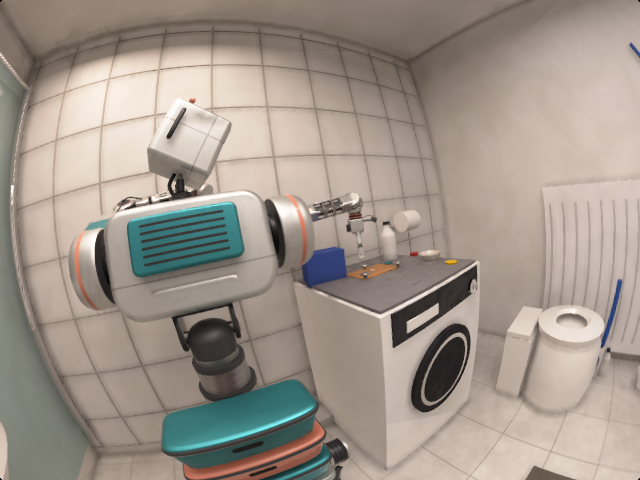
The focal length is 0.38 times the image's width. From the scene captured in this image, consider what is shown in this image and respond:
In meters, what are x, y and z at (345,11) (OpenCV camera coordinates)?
(0.168, -1.504, 1.066)

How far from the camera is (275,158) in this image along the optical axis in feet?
3.877

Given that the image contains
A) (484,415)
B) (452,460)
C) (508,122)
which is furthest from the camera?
(508,122)

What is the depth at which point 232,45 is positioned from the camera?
1.027m

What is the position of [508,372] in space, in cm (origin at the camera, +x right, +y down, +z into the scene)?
(105.0, 73.8, 90.0)

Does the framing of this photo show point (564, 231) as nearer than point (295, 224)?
No

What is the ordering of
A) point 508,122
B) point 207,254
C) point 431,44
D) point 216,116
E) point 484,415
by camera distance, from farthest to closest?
point 431,44
point 508,122
point 484,415
point 216,116
point 207,254

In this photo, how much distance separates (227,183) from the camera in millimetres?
1070

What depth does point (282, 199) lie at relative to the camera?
603 millimetres

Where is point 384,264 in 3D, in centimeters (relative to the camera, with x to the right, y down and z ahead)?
(32.3, 12.3, 117.0)

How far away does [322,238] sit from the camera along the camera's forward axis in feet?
4.305

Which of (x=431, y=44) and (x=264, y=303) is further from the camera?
(x=431, y=44)

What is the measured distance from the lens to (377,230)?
58.67 inches

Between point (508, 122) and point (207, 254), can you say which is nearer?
point (207, 254)

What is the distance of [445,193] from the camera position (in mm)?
1799

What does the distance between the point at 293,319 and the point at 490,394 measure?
1277 mm

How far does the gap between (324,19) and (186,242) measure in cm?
168.0

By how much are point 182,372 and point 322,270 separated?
88.7cm

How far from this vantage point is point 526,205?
1.195 m

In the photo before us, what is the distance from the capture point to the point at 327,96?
132.7 cm

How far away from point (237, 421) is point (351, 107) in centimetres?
165.5

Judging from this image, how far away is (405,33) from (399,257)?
1.718 meters

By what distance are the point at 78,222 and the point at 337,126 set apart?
1.521m
